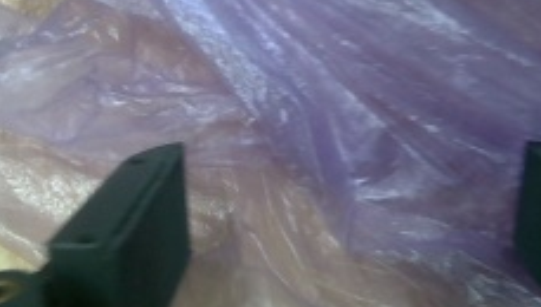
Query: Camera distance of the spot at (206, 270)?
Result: Around 8.7 centimetres.
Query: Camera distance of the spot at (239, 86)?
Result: Around 10.0 centimetres.
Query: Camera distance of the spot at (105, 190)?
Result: Around 7.6 centimetres.
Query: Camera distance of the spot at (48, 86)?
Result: Around 10.4 centimetres.
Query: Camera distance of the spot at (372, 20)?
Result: Around 10.9 centimetres.
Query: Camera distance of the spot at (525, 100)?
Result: Around 9.6 centimetres.
